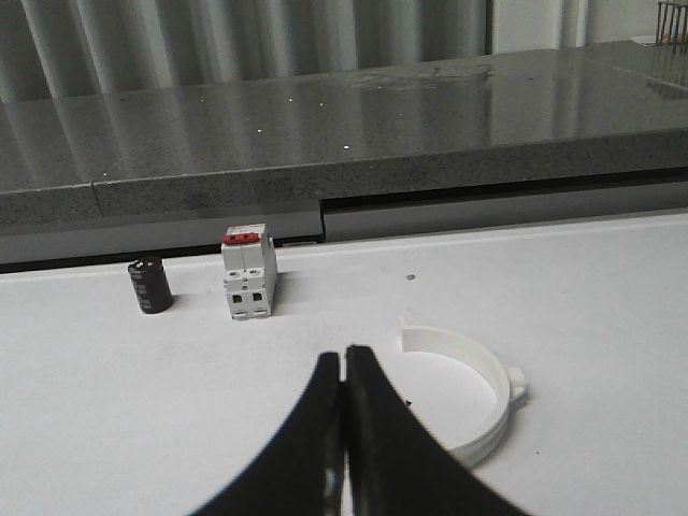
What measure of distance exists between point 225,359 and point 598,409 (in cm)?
26.8

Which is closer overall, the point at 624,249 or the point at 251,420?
the point at 251,420

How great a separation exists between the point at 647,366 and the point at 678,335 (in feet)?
0.159

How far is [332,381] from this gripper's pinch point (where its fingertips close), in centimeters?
2.1

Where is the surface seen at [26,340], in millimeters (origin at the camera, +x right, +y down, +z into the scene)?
(-283, 85, 482)

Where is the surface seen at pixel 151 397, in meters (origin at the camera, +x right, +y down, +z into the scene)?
(-0.139, 0.111, 0.391)

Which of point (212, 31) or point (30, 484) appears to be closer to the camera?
point (30, 484)

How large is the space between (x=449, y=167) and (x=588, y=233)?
15.9 centimetres

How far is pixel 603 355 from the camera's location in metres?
0.383

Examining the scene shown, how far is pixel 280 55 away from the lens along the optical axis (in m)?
1.002

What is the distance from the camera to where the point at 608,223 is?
0.562m

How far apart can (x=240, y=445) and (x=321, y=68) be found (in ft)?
2.729

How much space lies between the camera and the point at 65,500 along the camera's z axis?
316 millimetres

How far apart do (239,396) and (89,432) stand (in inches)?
4.02

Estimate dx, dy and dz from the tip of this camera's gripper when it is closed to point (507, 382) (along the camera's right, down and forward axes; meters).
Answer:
(0.104, 0.055, 0.224)

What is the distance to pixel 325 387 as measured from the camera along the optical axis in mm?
94

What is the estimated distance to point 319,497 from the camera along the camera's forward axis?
0.065 m

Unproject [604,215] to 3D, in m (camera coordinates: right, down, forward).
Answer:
(0.286, -0.033, 0.577)

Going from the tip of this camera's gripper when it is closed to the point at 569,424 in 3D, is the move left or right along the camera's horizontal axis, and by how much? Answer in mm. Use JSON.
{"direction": "right", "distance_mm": 138}

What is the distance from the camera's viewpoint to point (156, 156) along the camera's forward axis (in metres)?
0.613

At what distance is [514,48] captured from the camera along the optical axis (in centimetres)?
100.6

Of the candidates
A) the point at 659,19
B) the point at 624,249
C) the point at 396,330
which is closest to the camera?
the point at 396,330

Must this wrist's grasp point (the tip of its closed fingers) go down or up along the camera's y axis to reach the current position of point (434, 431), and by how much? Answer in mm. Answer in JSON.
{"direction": "down", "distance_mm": 85}

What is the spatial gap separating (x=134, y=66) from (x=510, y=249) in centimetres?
83.2

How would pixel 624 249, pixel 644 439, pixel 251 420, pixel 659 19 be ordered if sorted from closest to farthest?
pixel 644 439 → pixel 251 420 → pixel 624 249 → pixel 659 19

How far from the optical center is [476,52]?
1.010 metres

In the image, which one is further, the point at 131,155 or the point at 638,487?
the point at 131,155
